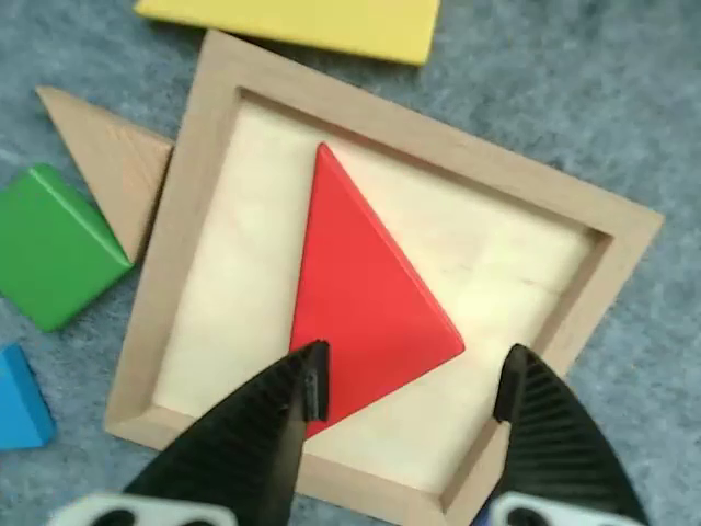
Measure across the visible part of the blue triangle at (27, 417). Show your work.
True size ≈ 2.7 cm
Edge pixels: (27, 364), (27, 447)
Size in the image = 447 - 364 = 83 px
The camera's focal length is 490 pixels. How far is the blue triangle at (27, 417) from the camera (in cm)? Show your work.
Distance from the camera = focal length · true size / size in the image = 490 · 2.7 / 83 = 15.9 cm
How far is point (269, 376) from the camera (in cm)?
10.6
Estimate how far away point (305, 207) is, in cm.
13.4
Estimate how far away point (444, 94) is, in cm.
12.6
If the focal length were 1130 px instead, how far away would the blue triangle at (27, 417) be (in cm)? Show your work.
Distance from the camera = focal length · true size / size in the image = 1130 · 2.7 / 83 = 36.8 cm
